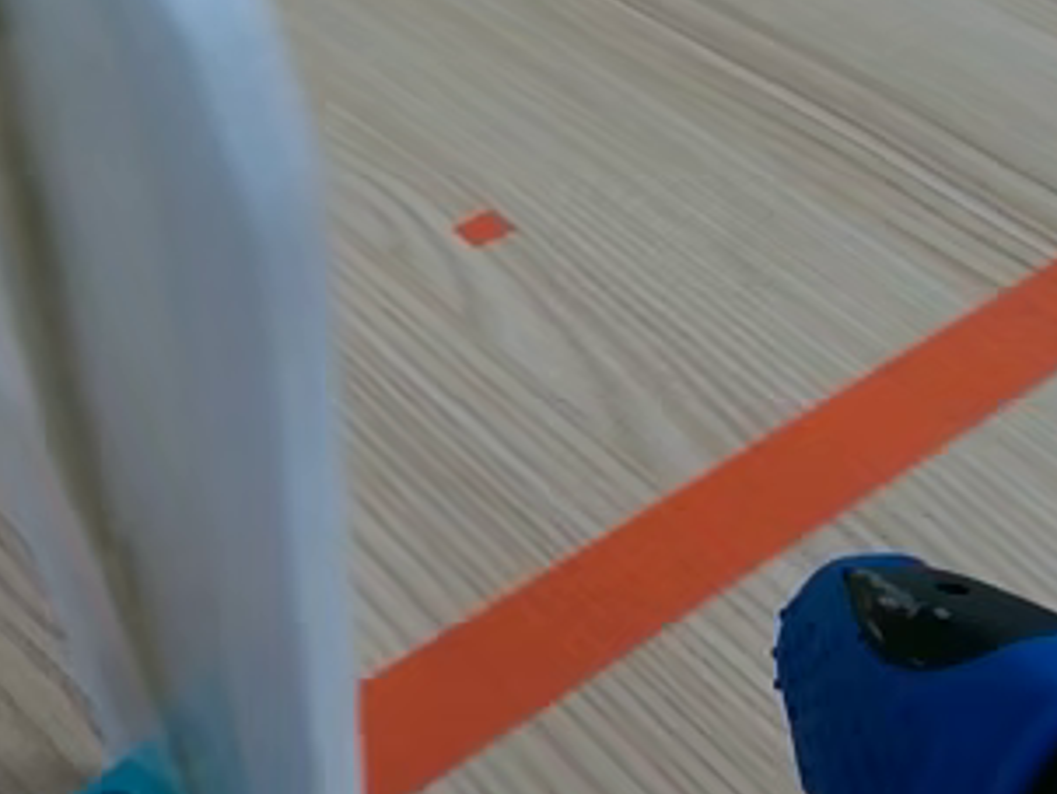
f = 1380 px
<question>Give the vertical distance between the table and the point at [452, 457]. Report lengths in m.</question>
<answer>Around 0.000 meters.</answer>
